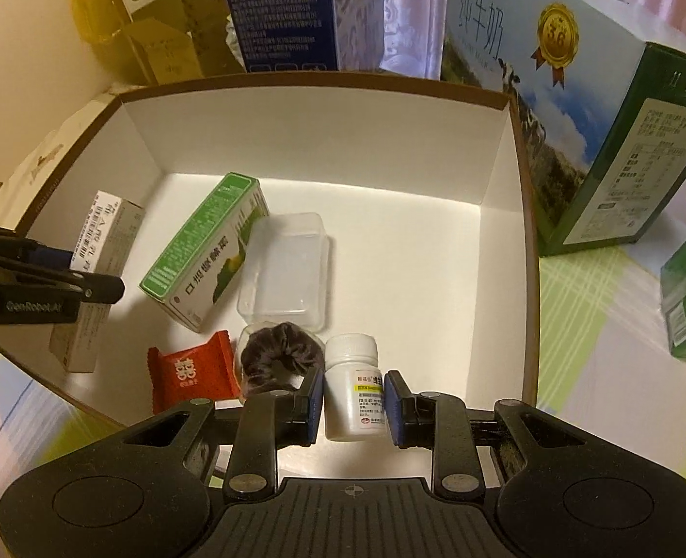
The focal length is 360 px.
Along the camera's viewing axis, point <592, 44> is 13.7 cm out.
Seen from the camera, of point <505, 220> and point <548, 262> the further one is point <548, 262>.
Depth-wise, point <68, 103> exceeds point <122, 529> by 101.4 cm.
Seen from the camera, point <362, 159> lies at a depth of 28.3 cm.
